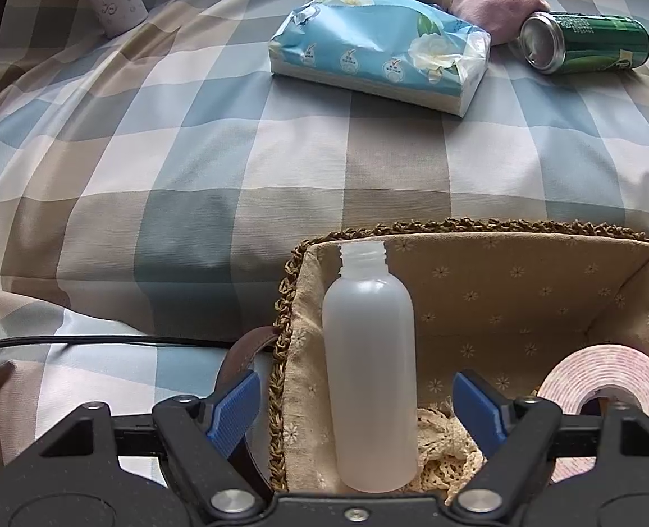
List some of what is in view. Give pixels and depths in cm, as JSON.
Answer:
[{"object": "basket", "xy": [472, 230], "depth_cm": 20.3}, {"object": "translucent plastic bottle", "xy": [370, 380], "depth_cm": 18.2}]

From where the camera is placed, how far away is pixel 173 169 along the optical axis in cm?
26.1

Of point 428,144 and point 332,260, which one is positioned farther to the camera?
point 428,144

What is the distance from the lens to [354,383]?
0.18 metres

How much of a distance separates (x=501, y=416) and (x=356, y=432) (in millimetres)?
99

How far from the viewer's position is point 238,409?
0.12 m

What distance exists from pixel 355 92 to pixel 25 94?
0.39 metres

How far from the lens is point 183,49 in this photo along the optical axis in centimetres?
35.4

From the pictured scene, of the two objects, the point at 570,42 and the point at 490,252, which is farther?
the point at 570,42

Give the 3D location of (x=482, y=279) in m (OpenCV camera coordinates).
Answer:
(0.087, 0.008, 0.220)

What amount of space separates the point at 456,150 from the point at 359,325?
0.443 ft

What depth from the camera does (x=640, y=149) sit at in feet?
0.79

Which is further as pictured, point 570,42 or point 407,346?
point 570,42

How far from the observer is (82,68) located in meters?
0.38

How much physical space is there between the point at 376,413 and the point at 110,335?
146 mm

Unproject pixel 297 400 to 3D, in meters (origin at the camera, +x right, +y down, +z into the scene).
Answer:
(-0.012, 0.061, 0.180)

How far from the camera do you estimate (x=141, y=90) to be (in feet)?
1.05

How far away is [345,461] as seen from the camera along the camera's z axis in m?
0.18
